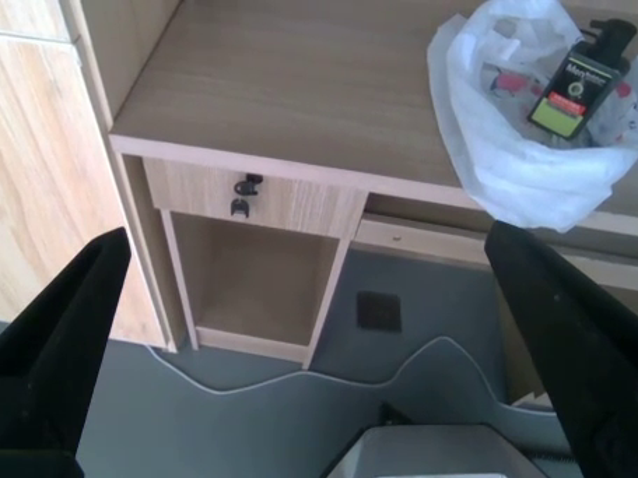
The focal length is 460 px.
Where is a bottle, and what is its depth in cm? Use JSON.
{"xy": [591, 71], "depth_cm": 49.7}
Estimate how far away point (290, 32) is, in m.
0.648
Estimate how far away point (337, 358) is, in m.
1.076
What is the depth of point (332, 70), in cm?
60.3
